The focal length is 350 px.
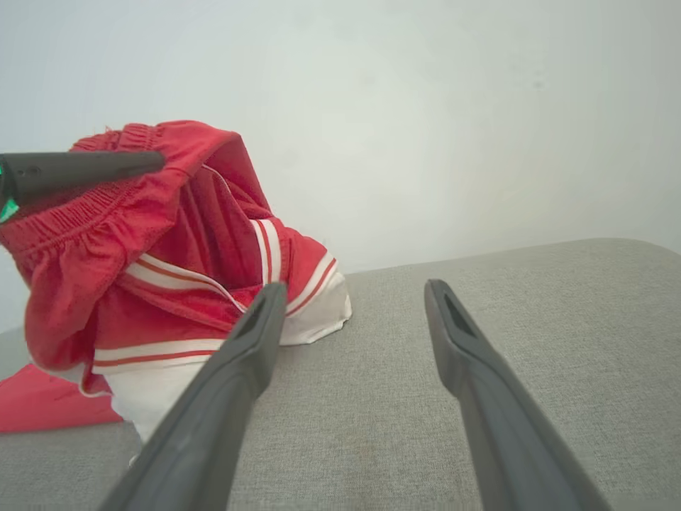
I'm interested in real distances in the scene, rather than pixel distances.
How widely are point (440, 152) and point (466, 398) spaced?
1.833 ft

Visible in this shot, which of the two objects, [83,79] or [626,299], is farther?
[83,79]

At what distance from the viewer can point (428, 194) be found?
604mm

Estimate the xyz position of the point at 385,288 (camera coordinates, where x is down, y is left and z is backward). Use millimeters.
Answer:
(41, -56, -428)

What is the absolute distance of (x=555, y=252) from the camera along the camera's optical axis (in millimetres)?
436

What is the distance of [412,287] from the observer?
0.417 metres

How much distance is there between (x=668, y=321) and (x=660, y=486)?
17.0 cm

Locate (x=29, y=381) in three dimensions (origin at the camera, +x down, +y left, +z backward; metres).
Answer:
(0.127, 0.314, -0.356)

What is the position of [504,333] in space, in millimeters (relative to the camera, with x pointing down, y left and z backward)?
(70, -147, -297)

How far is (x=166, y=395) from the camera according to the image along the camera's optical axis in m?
0.231

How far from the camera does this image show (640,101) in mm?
507

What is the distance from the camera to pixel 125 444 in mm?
275

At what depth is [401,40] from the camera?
1.748 ft

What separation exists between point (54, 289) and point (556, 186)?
65.2 cm

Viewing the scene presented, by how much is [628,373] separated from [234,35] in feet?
2.146

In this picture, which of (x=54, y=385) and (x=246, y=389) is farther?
(x=54, y=385)

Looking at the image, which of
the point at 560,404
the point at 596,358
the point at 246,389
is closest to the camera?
the point at 246,389

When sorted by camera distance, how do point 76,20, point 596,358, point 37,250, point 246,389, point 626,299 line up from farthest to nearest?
1. point 76,20
2. point 626,299
3. point 596,358
4. point 37,250
5. point 246,389

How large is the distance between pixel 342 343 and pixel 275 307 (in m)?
0.243

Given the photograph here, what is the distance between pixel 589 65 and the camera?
50.4 centimetres

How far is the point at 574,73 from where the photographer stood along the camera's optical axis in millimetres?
511
